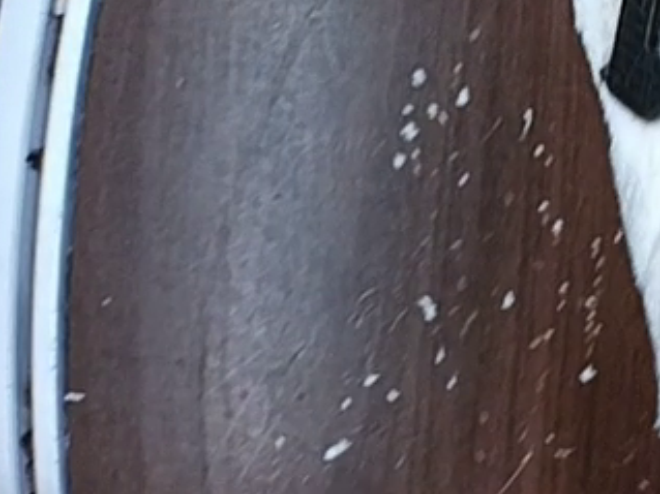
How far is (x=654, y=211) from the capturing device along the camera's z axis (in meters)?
0.148

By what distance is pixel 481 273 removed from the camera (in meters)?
0.181

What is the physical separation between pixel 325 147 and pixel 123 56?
0.073m

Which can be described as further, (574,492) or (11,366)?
(11,366)

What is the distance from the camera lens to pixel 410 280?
0.608 ft

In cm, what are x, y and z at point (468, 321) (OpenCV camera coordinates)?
(3.6, 2.0, 18.2)

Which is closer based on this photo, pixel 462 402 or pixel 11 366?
pixel 462 402

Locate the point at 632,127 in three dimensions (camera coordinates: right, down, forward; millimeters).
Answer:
(70, -28, 152)

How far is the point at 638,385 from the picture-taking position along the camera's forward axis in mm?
171

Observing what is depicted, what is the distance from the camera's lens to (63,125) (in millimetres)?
212

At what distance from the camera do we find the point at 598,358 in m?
0.173

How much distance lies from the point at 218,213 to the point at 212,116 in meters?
0.028

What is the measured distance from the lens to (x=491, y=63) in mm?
181

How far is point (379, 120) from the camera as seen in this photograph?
0.188 meters

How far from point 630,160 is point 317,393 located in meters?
0.103

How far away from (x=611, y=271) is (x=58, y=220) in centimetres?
16.4

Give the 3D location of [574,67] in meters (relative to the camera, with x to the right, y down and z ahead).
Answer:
(0.065, -0.048, 0.176)

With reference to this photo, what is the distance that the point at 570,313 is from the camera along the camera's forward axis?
175 mm

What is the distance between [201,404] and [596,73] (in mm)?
141

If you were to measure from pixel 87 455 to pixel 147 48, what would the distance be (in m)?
0.127
